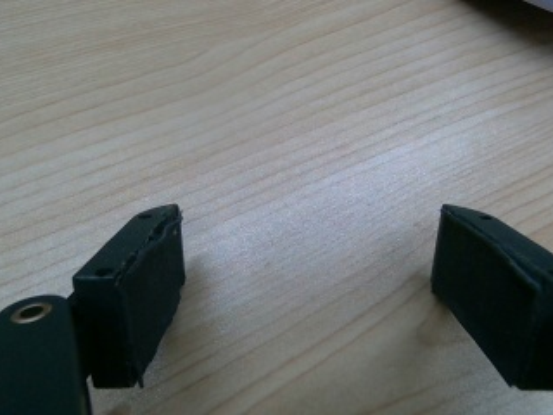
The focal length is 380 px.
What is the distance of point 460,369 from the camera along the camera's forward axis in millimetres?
98

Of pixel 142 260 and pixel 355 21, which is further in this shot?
pixel 355 21

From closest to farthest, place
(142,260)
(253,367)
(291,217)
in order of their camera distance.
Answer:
(142,260) → (253,367) → (291,217)

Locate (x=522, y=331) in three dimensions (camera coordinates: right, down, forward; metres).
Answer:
(0.043, 0.021, 0.065)

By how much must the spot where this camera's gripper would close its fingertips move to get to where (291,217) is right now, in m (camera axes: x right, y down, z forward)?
(-0.003, -0.005, 0.005)

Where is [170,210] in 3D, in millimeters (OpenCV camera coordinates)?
(-26, 1, 91)

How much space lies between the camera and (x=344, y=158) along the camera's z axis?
0.129 meters

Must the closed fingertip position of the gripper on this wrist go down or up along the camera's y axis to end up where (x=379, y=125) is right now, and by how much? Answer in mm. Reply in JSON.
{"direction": "up", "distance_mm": 37}

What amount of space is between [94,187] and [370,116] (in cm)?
10.0

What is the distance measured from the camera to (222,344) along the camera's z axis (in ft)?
0.326

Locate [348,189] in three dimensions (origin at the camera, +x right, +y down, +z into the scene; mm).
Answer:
(23, -6, 124)

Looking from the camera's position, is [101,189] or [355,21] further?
[355,21]

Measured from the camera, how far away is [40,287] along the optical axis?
106 mm

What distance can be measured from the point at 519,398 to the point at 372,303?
0.042m

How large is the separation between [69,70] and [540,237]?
179 millimetres

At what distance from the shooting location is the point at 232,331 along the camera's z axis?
0.101 meters

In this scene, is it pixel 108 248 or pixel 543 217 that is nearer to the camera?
pixel 108 248

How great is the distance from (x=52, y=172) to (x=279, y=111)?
8.1 centimetres

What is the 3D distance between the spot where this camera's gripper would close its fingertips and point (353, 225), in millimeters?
16

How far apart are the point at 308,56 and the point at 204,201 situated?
0.254 feet

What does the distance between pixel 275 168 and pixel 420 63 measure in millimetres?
79

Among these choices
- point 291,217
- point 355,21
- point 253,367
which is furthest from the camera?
point 355,21

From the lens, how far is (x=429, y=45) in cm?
15.8

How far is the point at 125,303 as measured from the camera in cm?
6.6

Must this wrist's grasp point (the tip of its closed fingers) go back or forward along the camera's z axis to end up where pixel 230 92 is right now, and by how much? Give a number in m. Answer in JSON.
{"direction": "forward", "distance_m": 0.029}

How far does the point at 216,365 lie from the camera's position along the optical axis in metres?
0.097

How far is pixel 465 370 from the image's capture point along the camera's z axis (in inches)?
3.85
